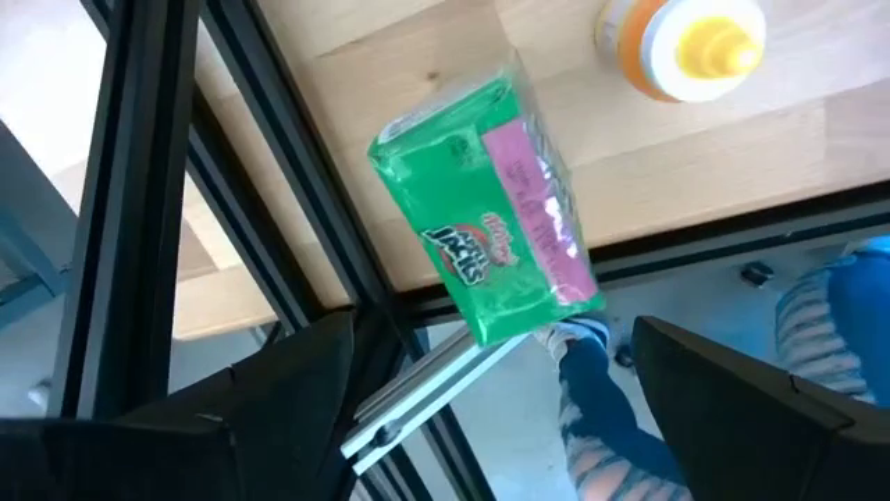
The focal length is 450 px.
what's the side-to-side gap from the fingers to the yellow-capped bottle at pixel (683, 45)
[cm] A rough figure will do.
5 to the right
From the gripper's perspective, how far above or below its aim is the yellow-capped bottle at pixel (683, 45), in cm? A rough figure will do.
7 up
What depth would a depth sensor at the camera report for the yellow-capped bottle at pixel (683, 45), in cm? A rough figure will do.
11
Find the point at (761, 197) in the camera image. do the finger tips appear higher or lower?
lower
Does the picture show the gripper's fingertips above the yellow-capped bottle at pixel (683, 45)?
no
